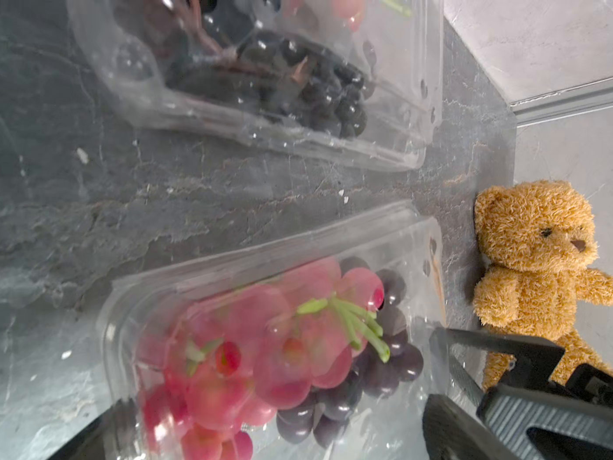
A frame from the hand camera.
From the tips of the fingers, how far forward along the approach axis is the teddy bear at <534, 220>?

Ignoring sideways offset, the teddy bear at <534, 220> is ahead of the fingertips along the tool axis by 27.2 centimetres.

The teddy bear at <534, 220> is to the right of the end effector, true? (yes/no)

yes

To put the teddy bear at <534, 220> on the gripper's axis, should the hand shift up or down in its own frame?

For pointing at the teddy bear at <534, 220>, the required vertical shift in gripper coordinates is down.

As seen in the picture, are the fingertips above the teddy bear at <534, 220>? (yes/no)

No.

